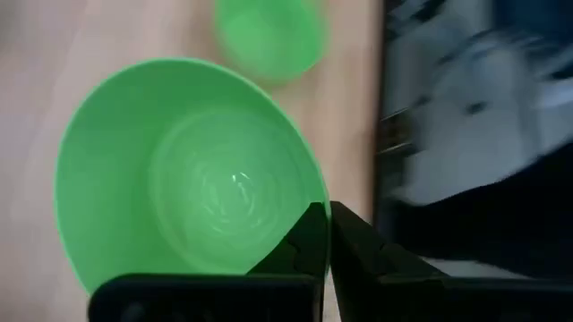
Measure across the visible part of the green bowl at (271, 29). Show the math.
Real size ≈ 11.5 cm
Opposite edges: (220, 41), (324, 41)
Size in pixels = 324 - 220 = 104 px
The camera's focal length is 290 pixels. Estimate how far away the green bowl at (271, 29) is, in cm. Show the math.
Depth = focal length · real size / size in pixels = 290 · 11.5 / 104 = 32.1 cm
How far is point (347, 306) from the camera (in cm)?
7.0
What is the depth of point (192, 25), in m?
0.322
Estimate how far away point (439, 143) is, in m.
1.509
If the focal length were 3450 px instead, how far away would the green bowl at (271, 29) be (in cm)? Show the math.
Depth = focal length · real size / size in pixels = 3450 · 11.5 / 104 = 381.5 cm
